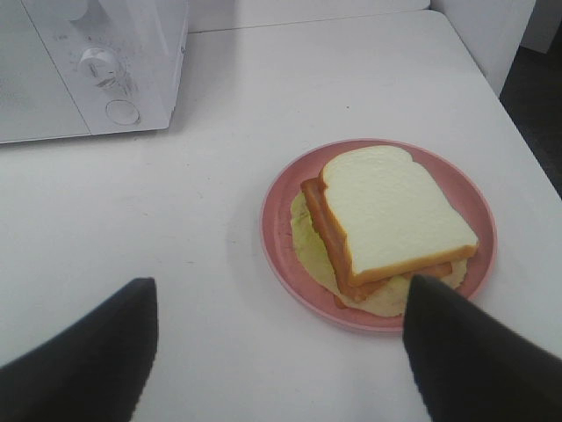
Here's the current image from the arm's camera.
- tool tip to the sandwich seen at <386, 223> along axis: 233 mm
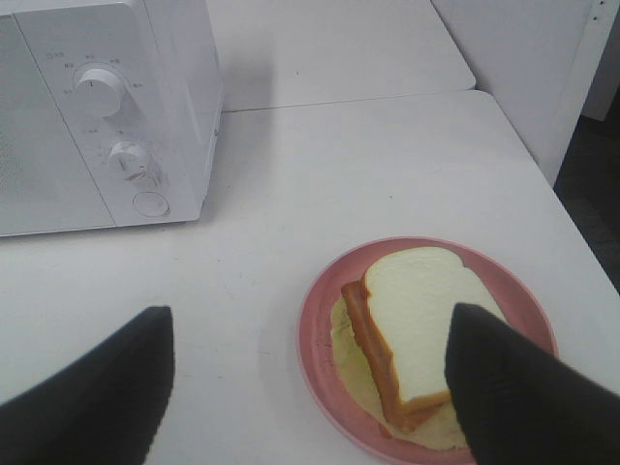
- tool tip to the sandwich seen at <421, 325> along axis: 223 mm
